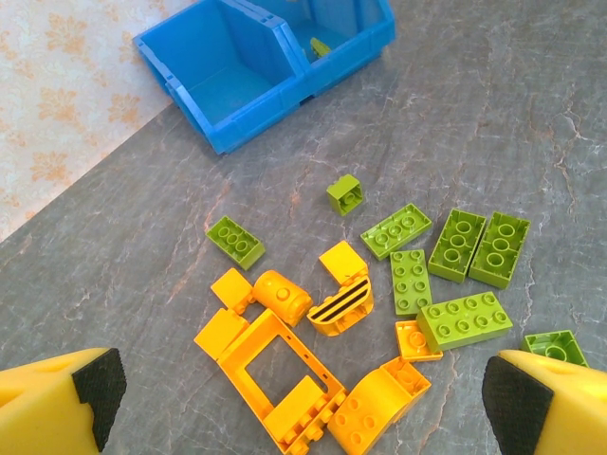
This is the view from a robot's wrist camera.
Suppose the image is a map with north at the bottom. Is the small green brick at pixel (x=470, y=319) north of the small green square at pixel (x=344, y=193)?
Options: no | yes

yes

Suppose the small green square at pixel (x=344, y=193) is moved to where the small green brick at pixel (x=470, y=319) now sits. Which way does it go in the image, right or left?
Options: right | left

right

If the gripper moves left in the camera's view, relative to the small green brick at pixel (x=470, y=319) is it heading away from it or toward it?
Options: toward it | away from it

away from it

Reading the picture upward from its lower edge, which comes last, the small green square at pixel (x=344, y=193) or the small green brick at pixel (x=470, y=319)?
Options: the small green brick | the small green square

the small green square

